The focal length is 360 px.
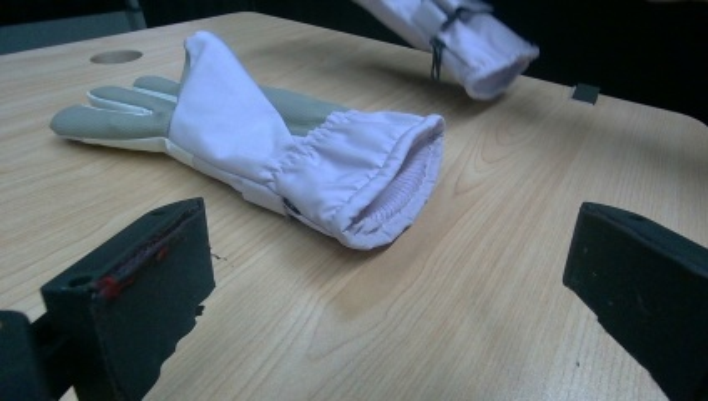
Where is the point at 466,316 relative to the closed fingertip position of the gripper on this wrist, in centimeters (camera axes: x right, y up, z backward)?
(3.7, -4.0, -3.6)

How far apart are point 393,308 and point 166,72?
33.3 centimetres

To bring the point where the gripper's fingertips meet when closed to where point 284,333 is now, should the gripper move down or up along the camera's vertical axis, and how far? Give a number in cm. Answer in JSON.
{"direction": "down", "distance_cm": 4.4}

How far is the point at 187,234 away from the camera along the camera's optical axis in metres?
0.08

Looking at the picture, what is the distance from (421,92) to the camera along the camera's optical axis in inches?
13.36

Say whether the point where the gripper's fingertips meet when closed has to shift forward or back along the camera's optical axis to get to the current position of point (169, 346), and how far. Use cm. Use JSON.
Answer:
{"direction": "back", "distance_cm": 4.1}

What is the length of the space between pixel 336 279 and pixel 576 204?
0.504 ft

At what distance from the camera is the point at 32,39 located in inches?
47.28

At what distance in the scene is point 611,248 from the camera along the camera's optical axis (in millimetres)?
74

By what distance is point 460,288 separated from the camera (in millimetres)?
161

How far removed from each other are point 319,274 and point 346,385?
51 millimetres

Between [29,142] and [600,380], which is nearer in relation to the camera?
[600,380]

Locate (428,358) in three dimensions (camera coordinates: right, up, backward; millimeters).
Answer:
(28, -59, -134)

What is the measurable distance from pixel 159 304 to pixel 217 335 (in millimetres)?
78

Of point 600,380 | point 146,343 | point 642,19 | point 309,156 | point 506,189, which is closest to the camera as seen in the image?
point 146,343

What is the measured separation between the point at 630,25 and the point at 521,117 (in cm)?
15.9

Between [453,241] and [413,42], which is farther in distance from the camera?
[413,42]

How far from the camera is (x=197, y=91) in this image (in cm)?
21.4

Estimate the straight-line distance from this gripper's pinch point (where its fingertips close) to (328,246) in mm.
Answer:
70

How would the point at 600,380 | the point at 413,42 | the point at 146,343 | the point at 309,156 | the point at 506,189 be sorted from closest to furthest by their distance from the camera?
the point at 146,343 → the point at 600,380 → the point at 309,156 → the point at 506,189 → the point at 413,42

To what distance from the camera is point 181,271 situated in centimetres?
7.6

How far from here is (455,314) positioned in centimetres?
15.0

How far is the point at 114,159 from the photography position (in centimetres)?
23.0

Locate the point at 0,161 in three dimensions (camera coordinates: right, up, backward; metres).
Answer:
(-0.219, 0.025, -0.223)

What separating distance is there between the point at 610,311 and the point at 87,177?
0.839 ft

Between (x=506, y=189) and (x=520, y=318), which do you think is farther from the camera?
(x=506, y=189)

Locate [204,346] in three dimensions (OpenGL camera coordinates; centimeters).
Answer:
(-5.6, -5.4, -13.4)
